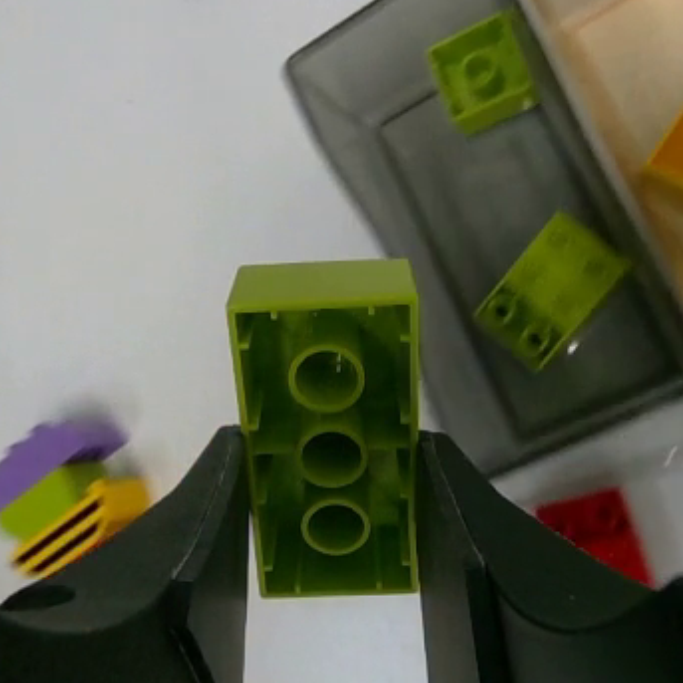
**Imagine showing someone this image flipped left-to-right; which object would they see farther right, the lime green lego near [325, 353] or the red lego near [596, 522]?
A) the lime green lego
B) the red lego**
A) the lime green lego

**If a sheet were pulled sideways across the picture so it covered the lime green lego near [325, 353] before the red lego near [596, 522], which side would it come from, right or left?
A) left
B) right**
A) left

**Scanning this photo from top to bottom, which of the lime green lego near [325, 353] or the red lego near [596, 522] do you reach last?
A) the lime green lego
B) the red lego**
B) the red lego

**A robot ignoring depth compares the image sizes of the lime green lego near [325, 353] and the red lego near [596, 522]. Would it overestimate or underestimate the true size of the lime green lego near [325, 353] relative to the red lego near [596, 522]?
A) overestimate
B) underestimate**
A) overestimate

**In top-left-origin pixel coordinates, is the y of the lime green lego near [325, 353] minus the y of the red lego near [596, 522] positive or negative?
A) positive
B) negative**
B) negative

